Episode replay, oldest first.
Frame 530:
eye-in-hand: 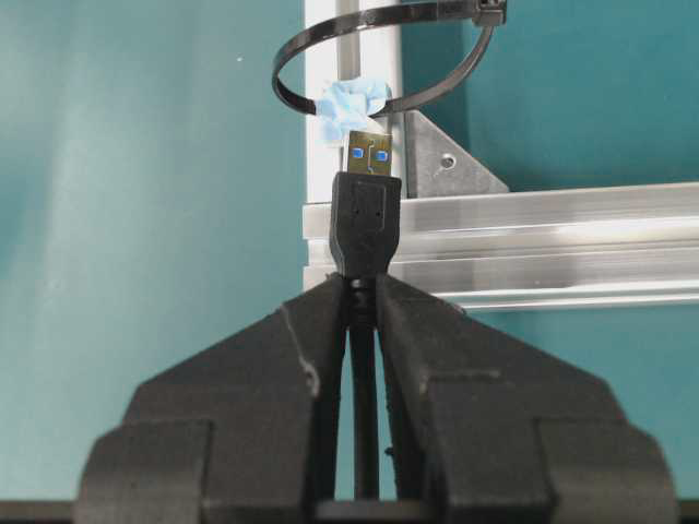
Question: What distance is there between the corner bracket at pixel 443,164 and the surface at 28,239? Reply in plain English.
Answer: Measured point to point, the corner bracket at pixel 443,164 and the surface at 28,239 are 14.4 cm apart.

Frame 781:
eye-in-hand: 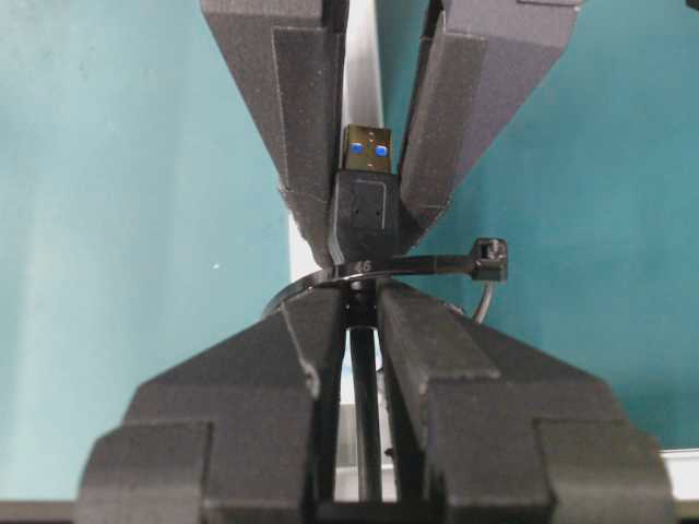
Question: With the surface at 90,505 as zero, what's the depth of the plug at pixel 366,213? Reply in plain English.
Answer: From the camera, the plug at pixel 366,213 is more distant than the surface at 90,505 by 8.6 cm.

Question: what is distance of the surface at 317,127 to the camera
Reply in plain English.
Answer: Measured from the camera, the surface at 317,127 is 13.7 cm away.

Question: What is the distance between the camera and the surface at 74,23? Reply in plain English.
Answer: In this image, the depth of the surface at 74,23 is roughly 26.0 cm.

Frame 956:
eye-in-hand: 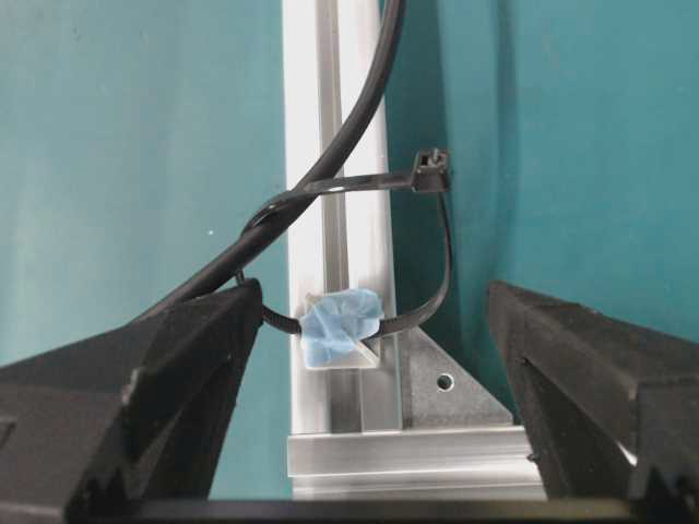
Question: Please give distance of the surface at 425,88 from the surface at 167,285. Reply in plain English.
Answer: In the real scene, the surface at 425,88 and the surface at 167,285 are separated by 10.5 cm, point to point.

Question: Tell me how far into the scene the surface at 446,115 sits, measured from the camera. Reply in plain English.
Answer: From the viewpoint of this photo, the surface at 446,115 is 23.1 cm away.

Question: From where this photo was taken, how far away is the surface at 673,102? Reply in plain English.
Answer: The range from the camera to the surface at 673,102 is 22.8 cm.

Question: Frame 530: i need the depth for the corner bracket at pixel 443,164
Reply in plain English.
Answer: The camera is separated from the corner bracket at pixel 443,164 by 21.0 cm.

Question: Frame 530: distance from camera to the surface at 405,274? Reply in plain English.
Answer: The estimated depth of the surface at 405,274 from the camera is 20.6 cm.

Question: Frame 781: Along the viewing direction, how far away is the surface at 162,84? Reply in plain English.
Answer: From the lens, the surface at 162,84 is about 25.1 cm away.

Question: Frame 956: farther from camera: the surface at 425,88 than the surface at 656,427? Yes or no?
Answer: Yes.

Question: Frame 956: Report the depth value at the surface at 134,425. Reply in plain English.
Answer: The z-distance from the camera to the surface at 134,425 is 8.0 cm.

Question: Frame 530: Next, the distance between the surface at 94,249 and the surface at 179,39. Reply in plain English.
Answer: The direct distance between the surface at 94,249 and the surface at 179,39 works out to 8.2 cm.

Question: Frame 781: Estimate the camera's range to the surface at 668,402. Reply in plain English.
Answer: The surface at 668,402 lies at roughly 21.1 cm from the camera.

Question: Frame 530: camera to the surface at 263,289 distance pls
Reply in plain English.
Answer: The surface at 263,289 lies at roughly 23.1 cm from the camera.

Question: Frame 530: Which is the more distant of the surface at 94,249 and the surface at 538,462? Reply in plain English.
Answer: Of the two, the surface at 94,249 and the surface at 538,462, the farther is the surface at 94,249.

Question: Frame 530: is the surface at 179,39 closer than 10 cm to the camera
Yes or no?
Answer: No.

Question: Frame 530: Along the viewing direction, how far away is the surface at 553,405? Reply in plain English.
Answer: From the lens, the surface at 553,405 is about 7.8 cm away.

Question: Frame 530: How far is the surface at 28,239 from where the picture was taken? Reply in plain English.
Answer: The distance between the lens and the surface at 28,239 is 24.5 cm.

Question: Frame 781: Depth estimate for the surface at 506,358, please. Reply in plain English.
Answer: Looking through the camera, the surface at 506,358 is about 9.4 cm away.

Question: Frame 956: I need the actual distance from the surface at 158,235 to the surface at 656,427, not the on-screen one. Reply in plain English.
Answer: Measured in 3D, the distance from the surface at 158,235 to the surface at 656,427 is 17.9 cm.

